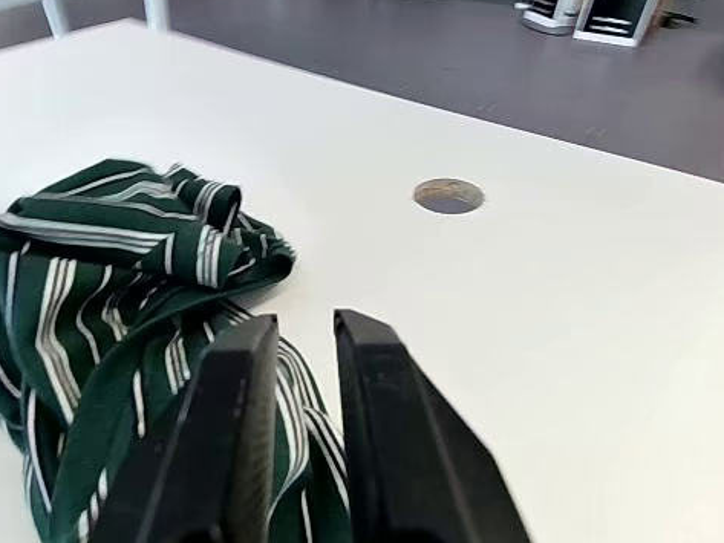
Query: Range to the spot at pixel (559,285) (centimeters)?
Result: That's 28.0 cm.
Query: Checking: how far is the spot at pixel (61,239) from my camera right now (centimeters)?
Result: I'd say 20.9 cm.
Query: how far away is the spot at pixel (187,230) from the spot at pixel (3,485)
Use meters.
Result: Approximately 0.130 m.
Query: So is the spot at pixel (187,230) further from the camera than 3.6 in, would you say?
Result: yep
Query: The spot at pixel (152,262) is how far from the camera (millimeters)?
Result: Approximately 216 mm.
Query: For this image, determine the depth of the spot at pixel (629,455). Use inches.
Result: It's roughly 8.2 in from the lens.
